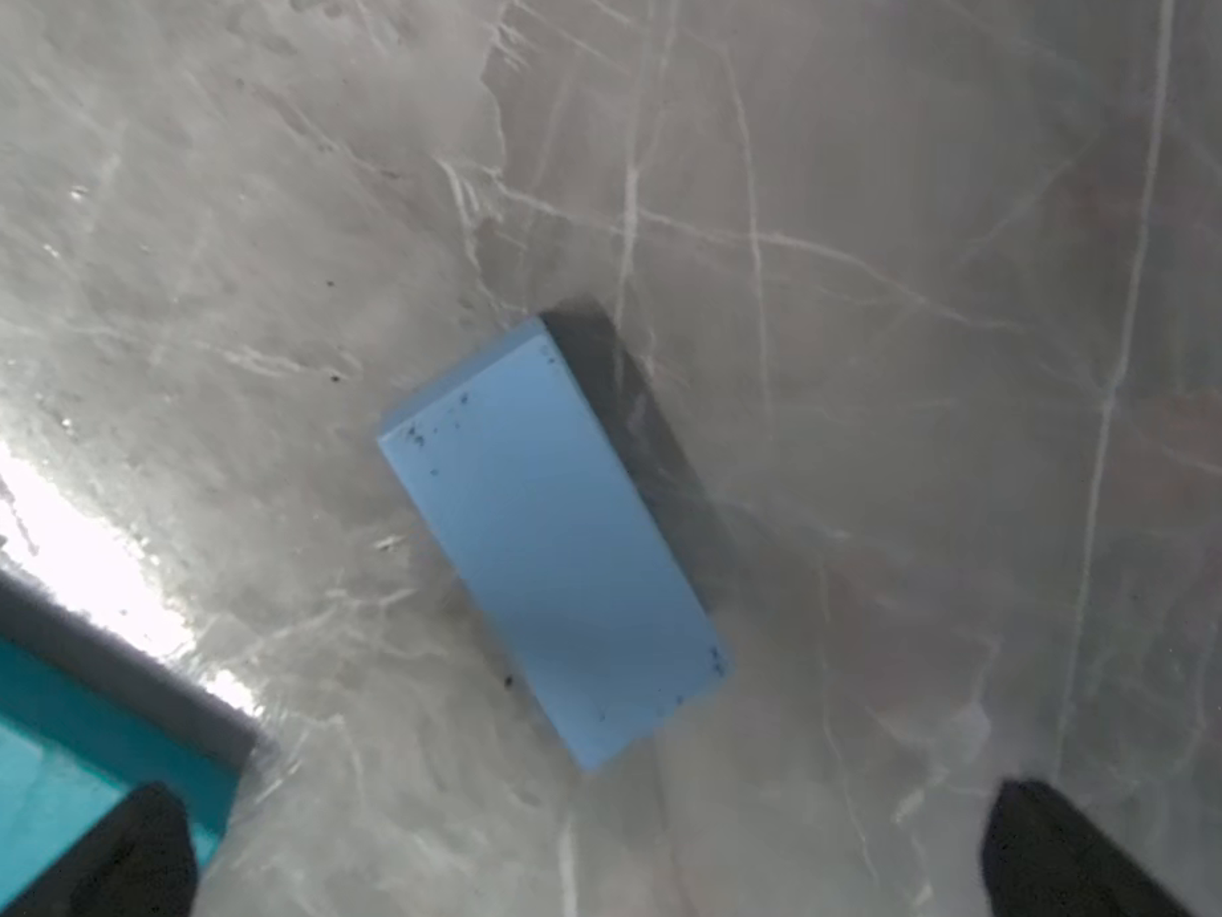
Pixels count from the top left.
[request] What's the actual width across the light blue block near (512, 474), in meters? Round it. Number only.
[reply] 0.03
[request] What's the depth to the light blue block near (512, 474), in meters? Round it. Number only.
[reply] 0.13
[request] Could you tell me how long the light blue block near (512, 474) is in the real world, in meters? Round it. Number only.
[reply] 0.06
